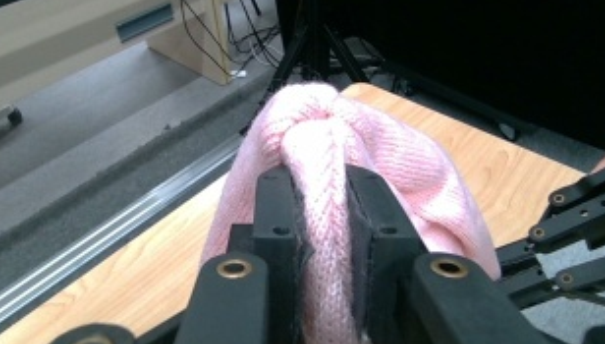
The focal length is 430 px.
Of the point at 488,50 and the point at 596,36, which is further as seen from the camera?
the point at 488,50

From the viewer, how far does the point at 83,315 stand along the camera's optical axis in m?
0.402

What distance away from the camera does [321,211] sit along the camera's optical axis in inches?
3.53

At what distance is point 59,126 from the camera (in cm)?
158.1

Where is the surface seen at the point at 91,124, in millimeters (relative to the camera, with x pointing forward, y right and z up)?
(1590, -816, 182)

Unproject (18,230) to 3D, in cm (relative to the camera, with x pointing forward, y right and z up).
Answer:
(122.5, -86.0, -17.9)

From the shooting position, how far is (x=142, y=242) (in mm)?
466

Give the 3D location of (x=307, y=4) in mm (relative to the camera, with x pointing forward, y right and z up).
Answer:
(1427, 13, 555)

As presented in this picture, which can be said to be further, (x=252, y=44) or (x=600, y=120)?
(x=252, y=44)

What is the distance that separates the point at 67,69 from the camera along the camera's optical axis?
4.097 feet

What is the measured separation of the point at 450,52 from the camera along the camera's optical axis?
4.716 ft

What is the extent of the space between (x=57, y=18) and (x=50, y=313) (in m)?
1.052

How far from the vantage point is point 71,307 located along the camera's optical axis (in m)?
0.410

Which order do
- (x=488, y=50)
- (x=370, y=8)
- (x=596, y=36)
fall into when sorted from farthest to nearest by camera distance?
(x=370, y=8), (x=488, y=50), (x=596, y=36)

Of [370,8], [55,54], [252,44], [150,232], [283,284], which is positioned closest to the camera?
[283,284]

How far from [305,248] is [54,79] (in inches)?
55.02

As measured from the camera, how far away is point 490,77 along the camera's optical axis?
1.393 meters

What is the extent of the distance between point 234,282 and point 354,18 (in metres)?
1.704

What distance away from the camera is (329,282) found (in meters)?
0.086

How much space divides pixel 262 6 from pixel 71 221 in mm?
1555

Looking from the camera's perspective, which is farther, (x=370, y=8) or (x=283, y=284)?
(x=370, y=8)

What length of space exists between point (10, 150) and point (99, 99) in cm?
38.8

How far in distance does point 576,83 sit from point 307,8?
0.825m
